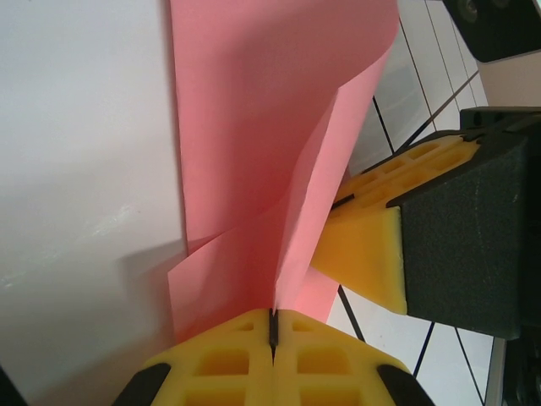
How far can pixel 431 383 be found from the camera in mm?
187

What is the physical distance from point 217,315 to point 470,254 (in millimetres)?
73

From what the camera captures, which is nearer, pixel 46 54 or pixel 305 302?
pixel 46 54

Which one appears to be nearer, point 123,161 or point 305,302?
point 123,161

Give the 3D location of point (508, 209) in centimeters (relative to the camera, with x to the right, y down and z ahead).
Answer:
(6.4, 0.1, 8.8)

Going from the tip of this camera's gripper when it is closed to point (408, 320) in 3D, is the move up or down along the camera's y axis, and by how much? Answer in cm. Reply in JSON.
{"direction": "down", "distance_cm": 2.8}

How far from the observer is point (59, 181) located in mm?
72

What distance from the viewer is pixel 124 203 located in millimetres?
81

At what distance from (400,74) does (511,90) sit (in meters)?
0.399

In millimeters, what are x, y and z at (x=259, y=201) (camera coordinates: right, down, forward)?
(-3, -1, 113)

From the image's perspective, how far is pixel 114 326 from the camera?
75 mm

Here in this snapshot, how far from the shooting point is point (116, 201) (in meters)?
0.080

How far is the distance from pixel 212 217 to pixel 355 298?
0.267 ft

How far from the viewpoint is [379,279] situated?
3.95 inches

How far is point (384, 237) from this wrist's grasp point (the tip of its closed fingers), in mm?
40

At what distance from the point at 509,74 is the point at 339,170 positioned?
1.847ft

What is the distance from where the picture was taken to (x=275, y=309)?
0.088m

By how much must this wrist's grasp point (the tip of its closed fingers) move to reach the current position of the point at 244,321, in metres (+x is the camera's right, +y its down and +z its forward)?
(-0.007, -0.005, -0.011)

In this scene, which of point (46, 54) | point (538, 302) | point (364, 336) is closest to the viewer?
point (46, 54)

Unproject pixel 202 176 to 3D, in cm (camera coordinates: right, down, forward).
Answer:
(-1.9, -0.8, 9.8)

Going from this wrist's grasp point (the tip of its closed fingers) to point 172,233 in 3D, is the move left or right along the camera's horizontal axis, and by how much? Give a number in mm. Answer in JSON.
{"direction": "left", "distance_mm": 27}

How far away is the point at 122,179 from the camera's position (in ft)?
0.268

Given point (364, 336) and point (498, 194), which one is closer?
point (498, 194)

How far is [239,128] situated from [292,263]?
4.8 centimetres

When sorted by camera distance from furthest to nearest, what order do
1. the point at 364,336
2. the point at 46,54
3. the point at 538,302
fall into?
1. the point at 364,336
2. the point at 538,302
3. the point at 46,54

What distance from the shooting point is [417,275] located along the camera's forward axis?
0.096 m

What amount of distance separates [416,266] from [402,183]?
0.026m
